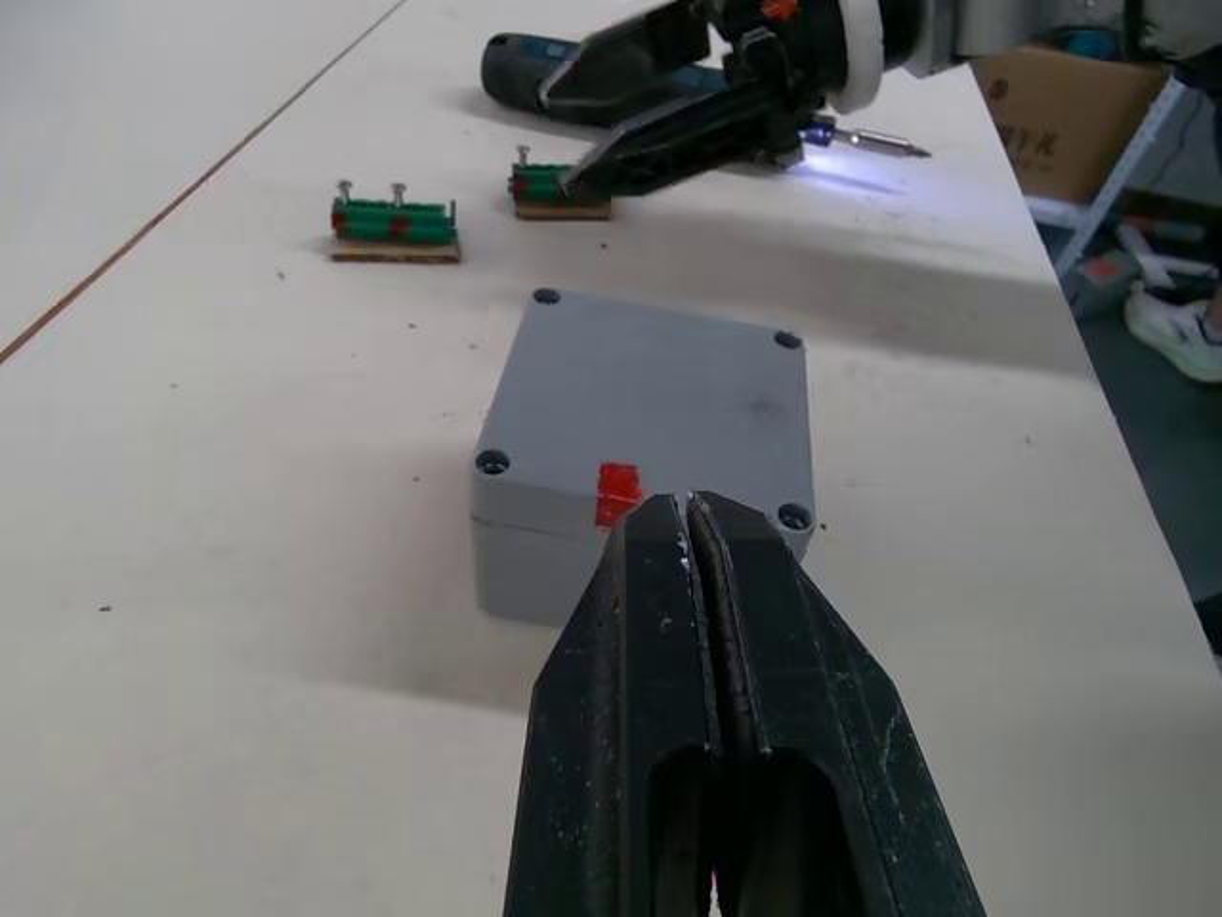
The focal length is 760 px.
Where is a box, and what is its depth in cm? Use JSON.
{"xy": [625, 402], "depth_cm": 18.3}
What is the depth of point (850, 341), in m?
0.296
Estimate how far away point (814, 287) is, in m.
0.317
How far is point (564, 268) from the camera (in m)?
0.303
